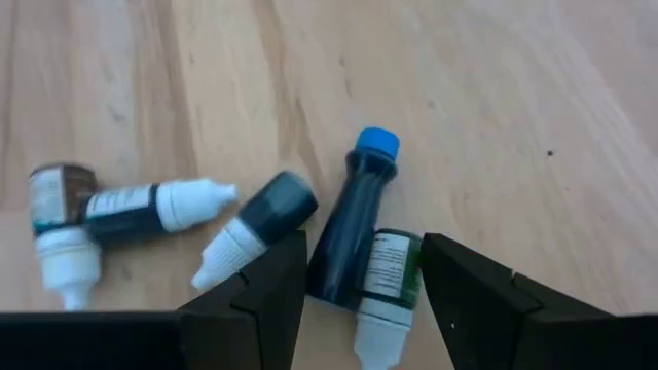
How much higher or lower than the tool line is the green-labelled bottle at (389, 283), as seen by the wrist camera? (Unit: meters) Return JSON. Count down as positive.
Answer: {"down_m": 0.007}
The gripper must shift which way to line up with the brown-labelled bottle at (51, 200), left or right? Return JSON.
Answer: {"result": "left"}
Determine, in the wrist camera frame, whether the TCP must shift up or down to point straight at the brown-labelled bottle at (51, 200). Return JSON.
Answer: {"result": "up"}
distance gripper fingertips→the blue-capped bottle at (354, 222)? (Unit: meters) Return JSON.
Answer: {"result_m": 0.008}
